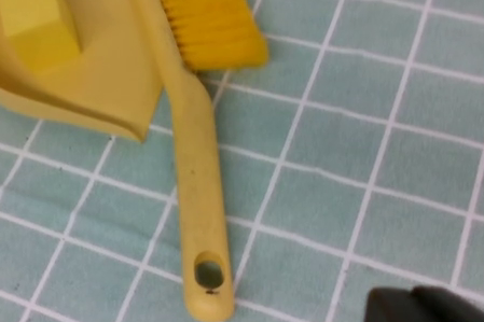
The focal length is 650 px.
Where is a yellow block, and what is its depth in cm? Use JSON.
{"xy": [39, 27], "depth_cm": 38.2}
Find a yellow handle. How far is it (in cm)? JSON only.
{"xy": [206, 267], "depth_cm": 32.2}
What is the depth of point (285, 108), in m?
0.367
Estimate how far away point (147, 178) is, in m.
0.363
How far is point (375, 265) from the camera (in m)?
0.318
